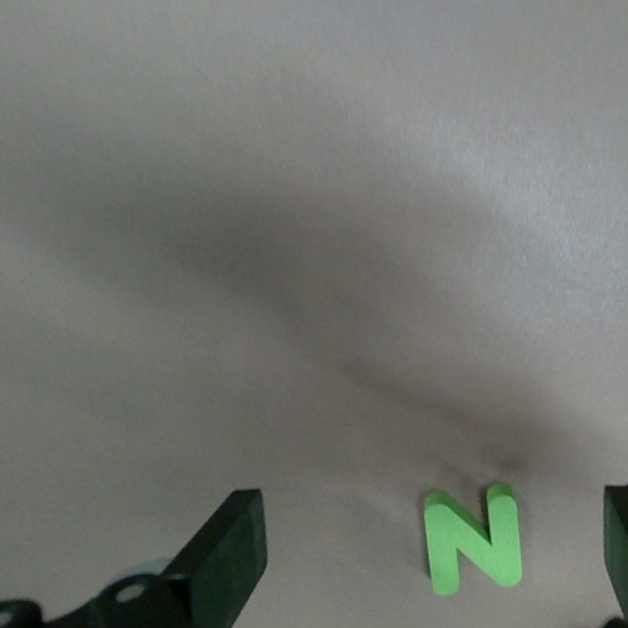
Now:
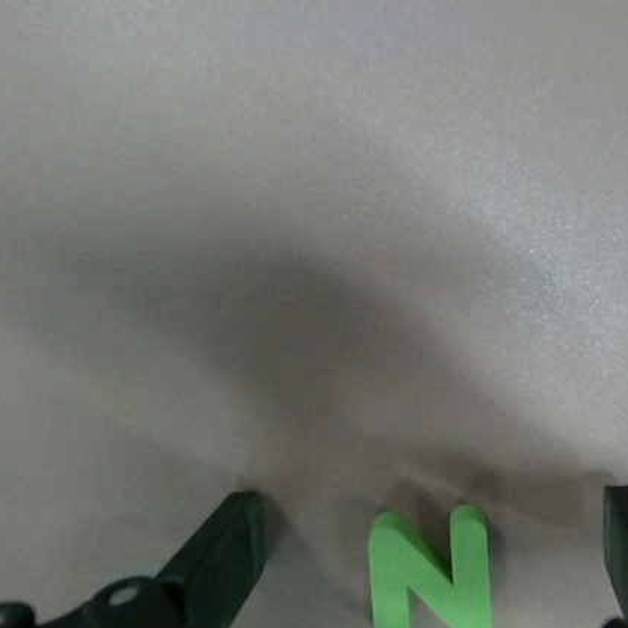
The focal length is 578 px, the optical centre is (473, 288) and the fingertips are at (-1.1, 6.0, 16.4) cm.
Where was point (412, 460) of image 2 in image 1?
[452, 449]
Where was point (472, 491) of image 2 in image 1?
[503, 472]
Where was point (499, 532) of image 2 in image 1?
[526, 502]
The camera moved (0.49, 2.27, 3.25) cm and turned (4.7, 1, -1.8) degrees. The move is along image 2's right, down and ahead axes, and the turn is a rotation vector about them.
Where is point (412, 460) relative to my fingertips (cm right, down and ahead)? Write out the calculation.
In image 1: (452, 449)
Lens distortion: small
Without the rotation = (452, 449) rotated by (-4.7, -1, 1.8) degrees = (435, 501)
Disparity in y = 501 - 460 = 41 px
Pixels from centre = 501 - 288 = 213 px
Depth = (focal length * move down - pixels from centre * move ahead) / disparity = (578 * 2.27 - 213 * 3.25) / 41 = (1312.06 - 692.25) / 41 = 619.81 / 41 = 15.1 cm
Right of the camera = (x - centre x) * depth / focal length = (412 - 473) * 15.1 / 578 = -1.6 cm
Down from the camera = (y - centre y) * depth / focal length = (460 - 288) * 15.1 / 578 = 4.5 cm
Offset = (right, down, depth) - fingertips = (-1.6, 4.5, 15.1) - (-1.1, 6.0, 16.4) = (-0.5, -1.5, -1.3) cm
Between the fingers? maybe
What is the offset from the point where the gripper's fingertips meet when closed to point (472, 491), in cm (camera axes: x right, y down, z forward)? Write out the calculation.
In image 1: (503, 472)
Lens distortion: small
Without the rotation = (503, 472) rotated by (-4.7, -1, 1.8) degrees = (487, 526)
Disparity in y = 526 - 491 = 35 px
Pixels from centre = 526 - 288 = 238 px
Depth = (focal length * move down - pixels from centre * move ahead) / disparity = (578 * 2.27 - 238 * 3.25) / 35 = (1312.06 - 773.5) / 35 = 538.56 / 35 = 15.4 cm
Right of the camera = (x - centre x) * depth / focal length = (472 - 473) * 15.4 / 578 = 0.0 cm
Down from the camera = (y - centre y) * depth / focal length = (491 - 288) * 15.4 / 578 = 5.4 cm
Offset = (right, down, depth) - fingertips = (0.0, 5.4, 15.4) - (-1.1, 6.0, 16.4) = (1.1, -0.6, -1.0) cm
Between the fingers? yes
